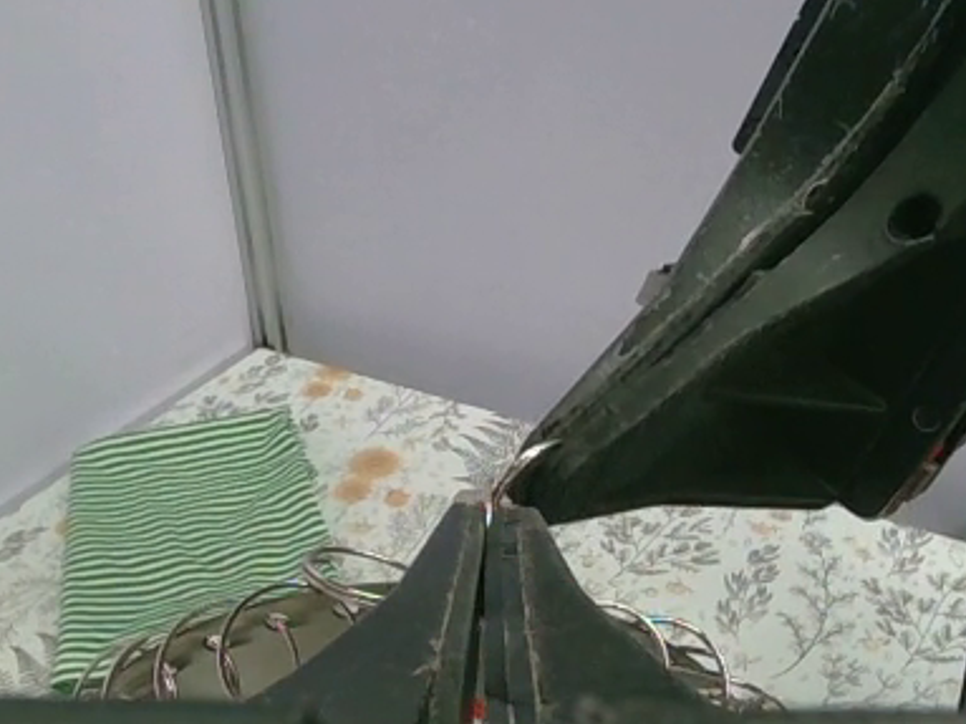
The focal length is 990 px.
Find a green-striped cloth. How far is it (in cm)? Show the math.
Pixel: (192, 515)
Edge pixels: (64, 574), (304, 451)
Size in the image = sqrt((304 - 64)**2 + (574 - 451)**2) = 270 px
Actual size ~ 20.8 cm
Distance from the camera = focal length * actual size / size in the image = 990 * 20.8 / 270 = 76.3 cm
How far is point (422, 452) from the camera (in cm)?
84.9
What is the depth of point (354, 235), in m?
0.95
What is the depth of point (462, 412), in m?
0.91
